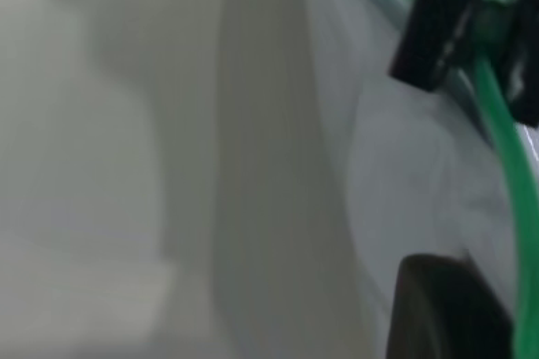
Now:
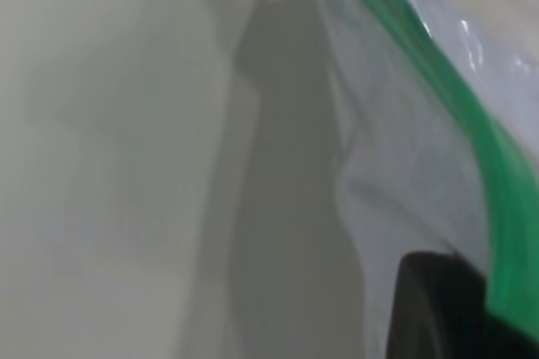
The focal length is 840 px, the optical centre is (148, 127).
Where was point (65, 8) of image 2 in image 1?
out of view
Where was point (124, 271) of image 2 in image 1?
out of view
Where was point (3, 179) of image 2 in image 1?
out of view
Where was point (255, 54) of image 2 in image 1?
[110, 34]
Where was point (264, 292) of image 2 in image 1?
[132, 324]
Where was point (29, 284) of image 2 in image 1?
out of view
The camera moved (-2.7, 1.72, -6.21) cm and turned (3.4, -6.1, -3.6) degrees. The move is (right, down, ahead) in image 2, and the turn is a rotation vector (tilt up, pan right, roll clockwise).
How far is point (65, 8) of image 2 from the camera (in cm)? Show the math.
In image 1: out of view, so can't triangulate
Depth: about 39.6 cm
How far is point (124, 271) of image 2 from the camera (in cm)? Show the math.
In image 1: out of view, so can't triangulate
Depth: about 34.9 cm
